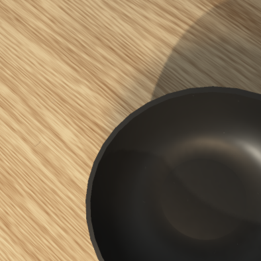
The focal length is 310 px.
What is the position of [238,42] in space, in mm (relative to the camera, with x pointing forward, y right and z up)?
(210, 68, 56)

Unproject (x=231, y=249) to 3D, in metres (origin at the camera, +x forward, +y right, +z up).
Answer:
(0.204, 0.064, -0.077)

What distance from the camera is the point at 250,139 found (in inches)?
7.72

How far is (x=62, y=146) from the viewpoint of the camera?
0.23 meters

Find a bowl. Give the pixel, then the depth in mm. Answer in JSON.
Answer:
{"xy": [220, 201], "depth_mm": 206}

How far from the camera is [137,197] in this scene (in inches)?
8.31

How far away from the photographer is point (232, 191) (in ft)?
0.67

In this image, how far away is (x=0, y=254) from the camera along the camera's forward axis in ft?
0.78

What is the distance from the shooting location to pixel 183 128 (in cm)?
20.2

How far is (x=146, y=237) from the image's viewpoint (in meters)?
0.21

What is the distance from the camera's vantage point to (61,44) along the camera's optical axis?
230 mm
